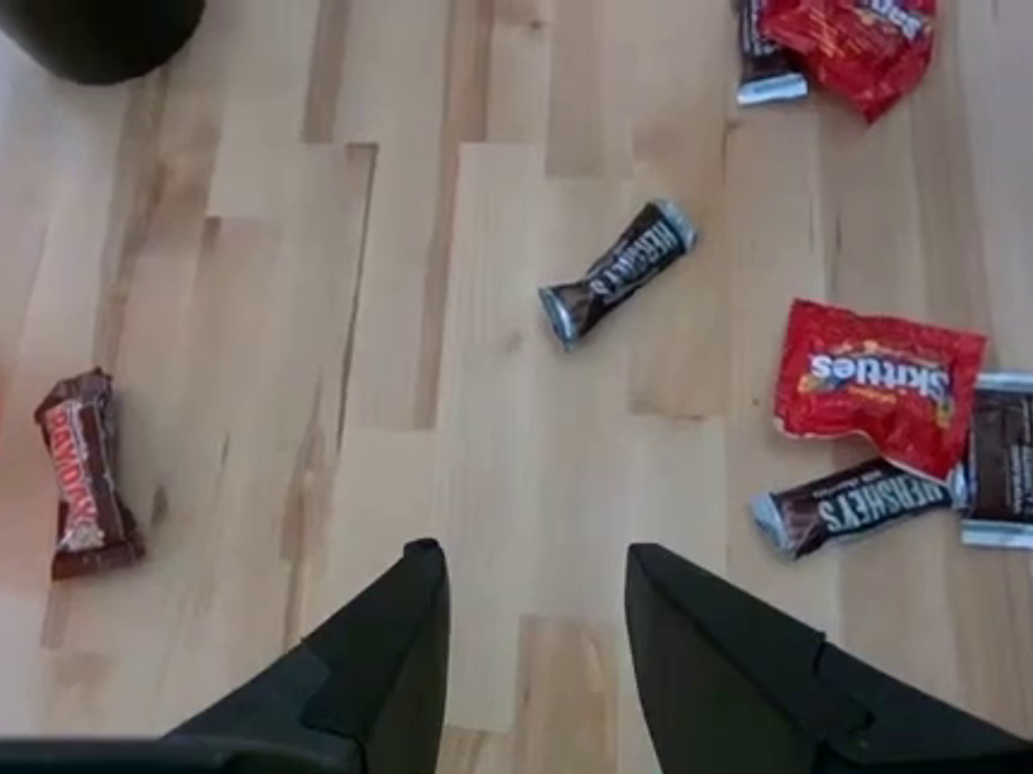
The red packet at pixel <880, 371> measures 8.0 cm across.
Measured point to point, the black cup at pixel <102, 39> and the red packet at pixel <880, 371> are 41.6 cm apart.
